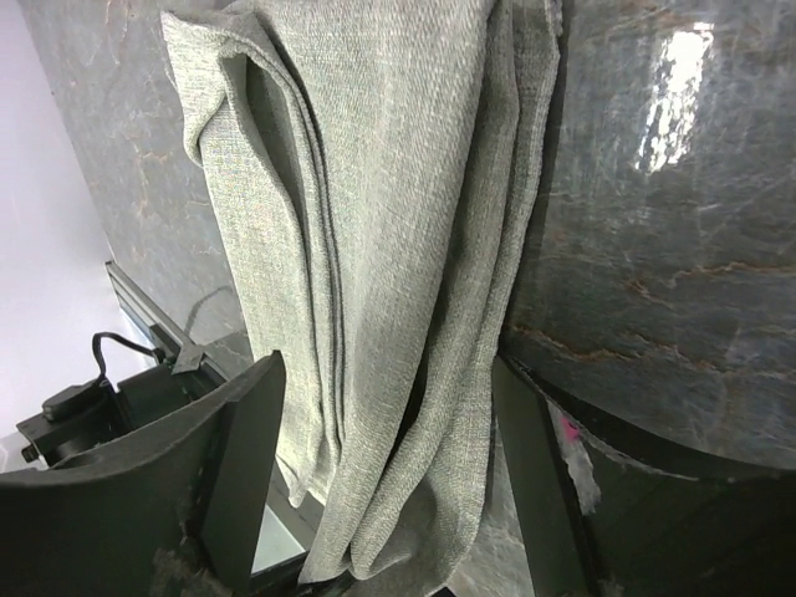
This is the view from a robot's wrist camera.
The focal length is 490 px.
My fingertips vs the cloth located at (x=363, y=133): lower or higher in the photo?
lower

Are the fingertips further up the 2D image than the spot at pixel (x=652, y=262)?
no

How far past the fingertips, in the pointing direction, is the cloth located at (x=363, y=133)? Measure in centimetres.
roughly 5.5 centimetres

